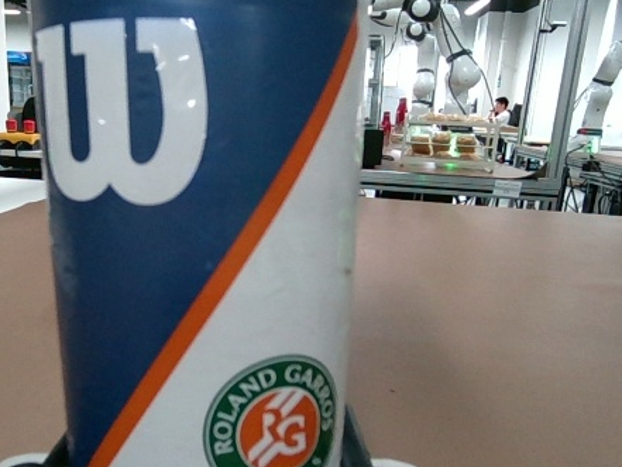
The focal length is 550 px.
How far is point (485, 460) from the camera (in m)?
0.287
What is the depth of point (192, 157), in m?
0.090
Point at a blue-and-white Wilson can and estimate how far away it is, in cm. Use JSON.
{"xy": [199, 33], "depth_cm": 8.5}
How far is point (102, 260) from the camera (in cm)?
9.7
